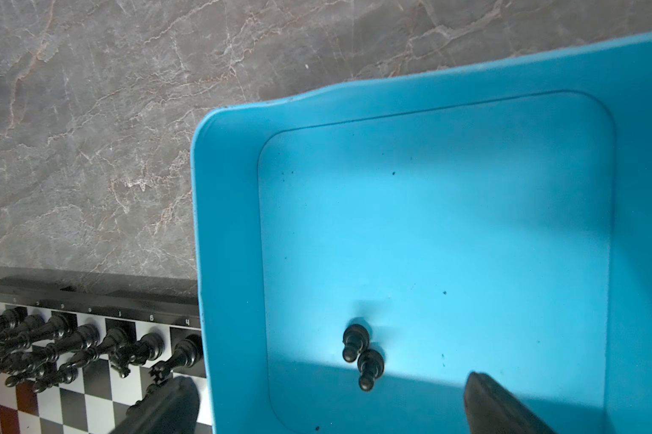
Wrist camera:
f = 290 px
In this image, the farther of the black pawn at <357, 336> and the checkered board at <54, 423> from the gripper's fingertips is the checkered board.
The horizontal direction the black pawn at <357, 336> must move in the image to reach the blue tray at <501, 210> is right.
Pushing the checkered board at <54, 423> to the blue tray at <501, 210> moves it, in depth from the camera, closer
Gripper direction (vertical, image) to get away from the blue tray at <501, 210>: down.
